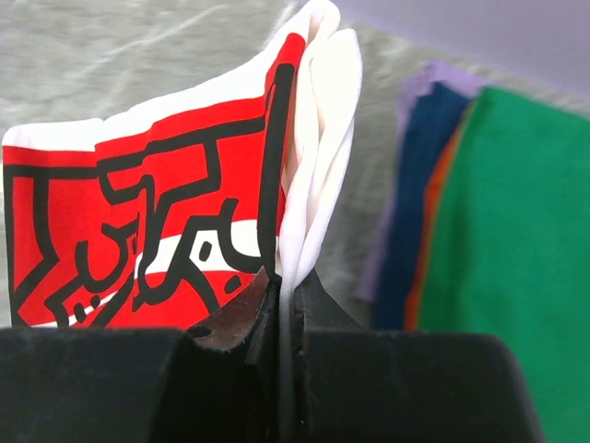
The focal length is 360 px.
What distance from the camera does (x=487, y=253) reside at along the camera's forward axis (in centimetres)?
21.1

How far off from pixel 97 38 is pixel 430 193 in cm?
24.3

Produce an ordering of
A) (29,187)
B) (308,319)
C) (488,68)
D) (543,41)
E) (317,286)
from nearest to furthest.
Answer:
(308,319), (317,286), (29,187), (543,41), (488,68)

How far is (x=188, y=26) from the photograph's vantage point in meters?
0.253

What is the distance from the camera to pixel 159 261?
19.5cm

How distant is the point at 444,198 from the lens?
21.0 cm

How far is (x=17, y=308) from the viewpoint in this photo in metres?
0.213

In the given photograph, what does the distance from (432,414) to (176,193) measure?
0.632 ft

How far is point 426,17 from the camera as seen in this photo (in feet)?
0.887

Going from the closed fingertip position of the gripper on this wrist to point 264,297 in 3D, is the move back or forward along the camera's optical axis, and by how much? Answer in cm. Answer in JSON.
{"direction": "back", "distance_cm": 5.0}

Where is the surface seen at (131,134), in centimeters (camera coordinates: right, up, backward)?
(-10.8, 5.4, -22.7)

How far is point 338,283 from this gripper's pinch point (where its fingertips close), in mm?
140

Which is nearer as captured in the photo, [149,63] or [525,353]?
[525,353]

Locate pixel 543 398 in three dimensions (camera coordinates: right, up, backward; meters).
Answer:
(0.149, -0.110, -0.221)

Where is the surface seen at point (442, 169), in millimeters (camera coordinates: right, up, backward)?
(85, 31, -221)

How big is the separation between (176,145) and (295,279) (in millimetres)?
133

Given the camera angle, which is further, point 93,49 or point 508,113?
point 93,49

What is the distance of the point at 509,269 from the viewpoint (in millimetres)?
216

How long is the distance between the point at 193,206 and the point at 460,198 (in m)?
0.149

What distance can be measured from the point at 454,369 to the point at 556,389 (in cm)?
26.5

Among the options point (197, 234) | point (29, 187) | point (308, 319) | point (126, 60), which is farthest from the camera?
point (126, 60)

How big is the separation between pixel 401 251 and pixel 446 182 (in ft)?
0.223

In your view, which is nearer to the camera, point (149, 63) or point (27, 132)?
point (27, 132)

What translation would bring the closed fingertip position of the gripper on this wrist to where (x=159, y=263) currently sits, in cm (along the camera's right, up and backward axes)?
(-7.2, -0.5, -4.5)

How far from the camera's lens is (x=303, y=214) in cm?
12.0

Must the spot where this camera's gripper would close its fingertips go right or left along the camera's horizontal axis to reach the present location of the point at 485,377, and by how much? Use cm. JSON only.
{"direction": "right", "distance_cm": 2.1}

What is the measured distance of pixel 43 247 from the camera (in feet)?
0.719
